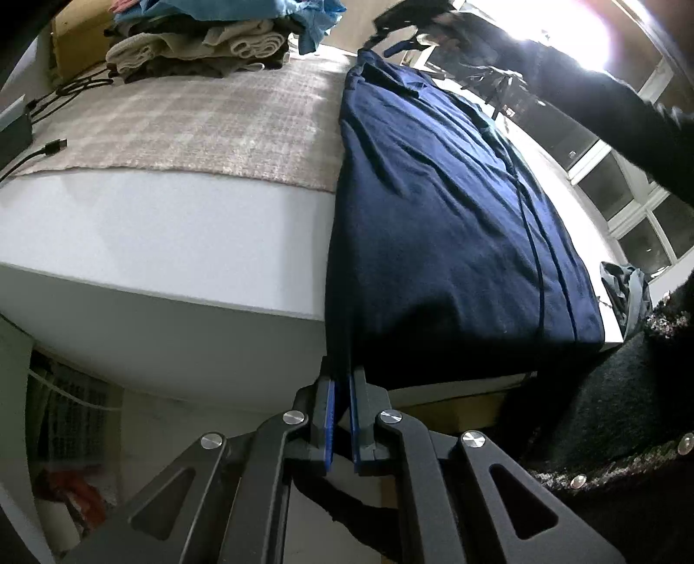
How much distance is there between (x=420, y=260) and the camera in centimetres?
13.9

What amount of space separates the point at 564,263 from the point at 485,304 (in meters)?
0.18

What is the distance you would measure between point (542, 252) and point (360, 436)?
0.25 meters

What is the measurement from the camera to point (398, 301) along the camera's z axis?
12.1cm

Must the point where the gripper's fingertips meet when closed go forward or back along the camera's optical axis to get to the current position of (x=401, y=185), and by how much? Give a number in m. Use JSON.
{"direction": "forward", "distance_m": 0.033}

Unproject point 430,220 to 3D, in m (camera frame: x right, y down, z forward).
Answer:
(0.054, -0.046, 0.158)

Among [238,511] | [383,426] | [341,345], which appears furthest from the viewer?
[341,345]

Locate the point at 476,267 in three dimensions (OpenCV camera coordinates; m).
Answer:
(0.085, -0.016, 0.156)

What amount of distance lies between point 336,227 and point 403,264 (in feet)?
0.13

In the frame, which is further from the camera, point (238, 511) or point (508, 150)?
point (508, 150)

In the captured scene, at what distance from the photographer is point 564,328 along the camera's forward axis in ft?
0.56

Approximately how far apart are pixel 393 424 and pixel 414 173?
0.17 m

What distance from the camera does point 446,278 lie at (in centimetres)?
13.9

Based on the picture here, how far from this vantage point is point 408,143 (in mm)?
197

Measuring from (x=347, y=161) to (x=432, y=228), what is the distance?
0.07 meters

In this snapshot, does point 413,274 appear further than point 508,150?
No

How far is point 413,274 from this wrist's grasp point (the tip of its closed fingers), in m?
0.06

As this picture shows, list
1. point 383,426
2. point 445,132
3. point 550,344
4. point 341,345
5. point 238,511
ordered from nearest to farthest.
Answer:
point 238,511 → point 383,426 → point 341,345 → point 550,344 → point 445,132

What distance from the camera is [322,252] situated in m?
0.14

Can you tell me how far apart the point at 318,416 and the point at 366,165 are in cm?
15.4

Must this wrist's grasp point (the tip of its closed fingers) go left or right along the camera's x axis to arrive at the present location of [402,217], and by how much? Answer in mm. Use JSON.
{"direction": "right", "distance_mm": 35}

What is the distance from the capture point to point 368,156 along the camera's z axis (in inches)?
6.80

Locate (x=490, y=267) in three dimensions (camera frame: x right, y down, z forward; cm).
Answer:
(10.0, -1.8, 16.3)

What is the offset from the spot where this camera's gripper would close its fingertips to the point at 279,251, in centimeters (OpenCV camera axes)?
(-3.3, -5.6, 0.4)

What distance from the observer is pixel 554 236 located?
23.6 cm

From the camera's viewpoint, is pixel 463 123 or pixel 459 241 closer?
pixel 459 241

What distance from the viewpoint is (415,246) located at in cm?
14.3
